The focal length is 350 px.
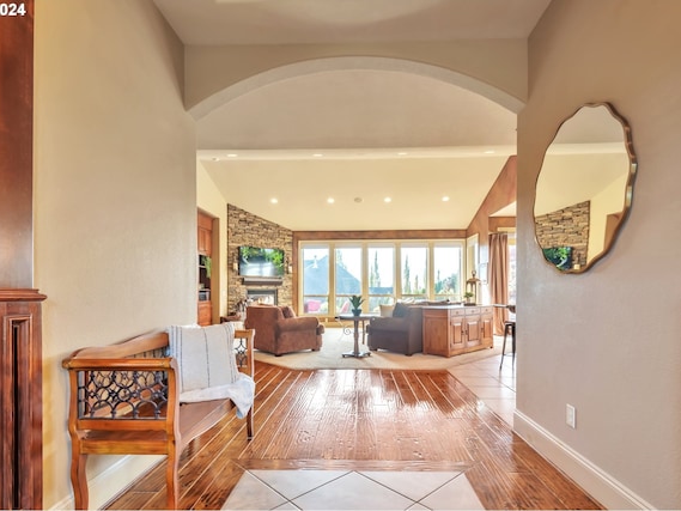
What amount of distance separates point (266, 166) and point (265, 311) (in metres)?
2.93

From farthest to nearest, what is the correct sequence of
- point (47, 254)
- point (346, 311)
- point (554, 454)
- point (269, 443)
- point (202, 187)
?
point (346, 311) → point (202, 187) → point (269, 443) → point (554, 454) → point (47, 254)

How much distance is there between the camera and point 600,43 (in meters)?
1.80

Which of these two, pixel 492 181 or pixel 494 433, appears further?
pixel 492 181

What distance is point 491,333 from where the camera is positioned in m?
6.27

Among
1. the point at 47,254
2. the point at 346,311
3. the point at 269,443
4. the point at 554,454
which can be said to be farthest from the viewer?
the point at 346,311

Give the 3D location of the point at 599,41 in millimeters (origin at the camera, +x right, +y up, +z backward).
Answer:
(1391, 1152, -1811)

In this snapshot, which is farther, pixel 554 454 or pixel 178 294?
pixel 178 294

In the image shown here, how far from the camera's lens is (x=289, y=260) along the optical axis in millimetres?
9613

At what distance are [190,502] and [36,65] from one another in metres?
2.18

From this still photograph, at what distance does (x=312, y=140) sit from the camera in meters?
4.42

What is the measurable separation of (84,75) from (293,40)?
144 cm

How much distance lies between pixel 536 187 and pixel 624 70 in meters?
0.83

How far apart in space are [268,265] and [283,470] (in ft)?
22.7

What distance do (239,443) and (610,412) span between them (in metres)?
2.29

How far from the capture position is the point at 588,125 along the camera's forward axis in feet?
6.17

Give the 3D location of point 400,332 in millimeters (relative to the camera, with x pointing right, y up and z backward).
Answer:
(997, -1264, -5702)

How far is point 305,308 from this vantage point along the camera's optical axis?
9.80 meters

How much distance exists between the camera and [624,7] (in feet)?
5.40

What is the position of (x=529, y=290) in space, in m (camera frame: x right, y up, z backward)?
(1.38, -0.25, -2.48)

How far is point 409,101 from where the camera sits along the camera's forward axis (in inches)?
148

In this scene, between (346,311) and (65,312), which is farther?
(346,311)

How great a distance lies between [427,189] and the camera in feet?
25.1
